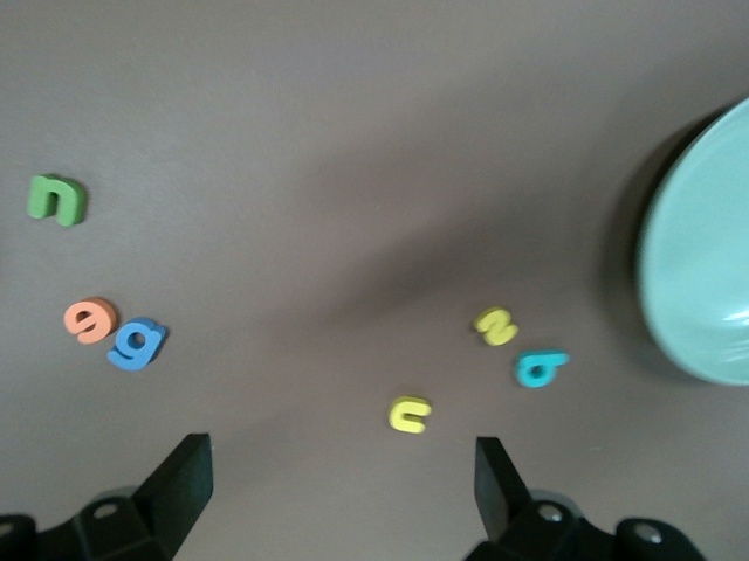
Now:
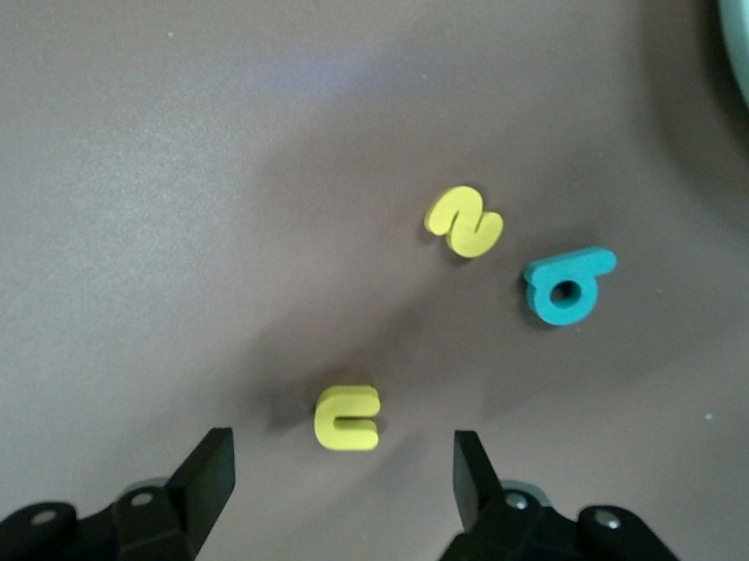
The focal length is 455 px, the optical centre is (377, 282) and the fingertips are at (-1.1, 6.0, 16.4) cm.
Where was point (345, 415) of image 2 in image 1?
[409, 413]
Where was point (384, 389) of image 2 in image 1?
[432, 403]
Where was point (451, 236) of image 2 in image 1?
[487, 333]
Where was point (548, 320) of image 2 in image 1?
[523, 383]
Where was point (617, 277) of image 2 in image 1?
[566, 367]
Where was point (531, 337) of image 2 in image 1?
[512, 390]
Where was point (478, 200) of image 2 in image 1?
[508, 317]
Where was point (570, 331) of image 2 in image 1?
[534, 390]
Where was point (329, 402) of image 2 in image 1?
[400, 404]
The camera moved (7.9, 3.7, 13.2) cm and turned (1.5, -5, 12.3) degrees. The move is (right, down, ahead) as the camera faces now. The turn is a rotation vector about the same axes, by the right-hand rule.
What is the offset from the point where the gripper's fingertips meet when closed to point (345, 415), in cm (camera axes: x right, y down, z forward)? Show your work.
In image 1: (409, 413)
Lens distortion: small
Corrected for the turn = (409, 413) rotated by (-1.5, 5, -12.3) degrees = (479, 413)
Parallax in x = 479 - 345 = 134 px
Pixels from centre = 479 - 377 = 102 px
Depth = (focal length × move right - pixels from centre × move ahead) / parallax = (455 × 7.9 - 102 × 13.2) / 134 = (3594.5 - 1346.4) / 134 = 2248.1 / 134 = 16.8 cm
Right of the camera = (x - centre x) × depth / focal length = (345 - 377) × 16.8 / 455 = -1.2 cm
Down from the camera = (y - centre y) × depth / focal length = (415 - 282) × 16.8 / 455 = 4.9 cm
From the fingertips = (right, down, depth) - fingertips = (-1.2, 4.9, 16.8) - (-1.1, 6.0, 16.4) = (-0.1, -1.1, 0.4) cm
Between the fingers? maybe
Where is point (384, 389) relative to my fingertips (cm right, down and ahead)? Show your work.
In image 1: (432, 403)
Lens distortion: small
Corrected for the turn = (432, 403) rotated by (-1.5, 5, -12.3) degrees = (500, 399)
Parallax in x = 500 - 384 = 116 px
Pixels from centre = 500 - 377 = 123 px
Depth = (focal length × move right - pixels from centre × move ahead) / parallax = (455 × 7.9 - 123 × 13.2) / 116 = (3594.5 - 1623.6) / 116 = 1970.9 / 116 = 17.0 cm
Right of the camera = (x - centre x) × depth / focal length = (384 - 377) × 17.0 / 455 = 0.3 cm
Down from the camera = (y - centre y) × depth / focal length = (389 - 282) × 17.0 / 455 = 4.0 cm
From the fingertips = (right, down, depth) - fingertips = (0.3, 4.0, 17.0) - (-1.1, 6.0, 16.4) = (1.4, -2.0, 0.6) cm
Between the fingers? no
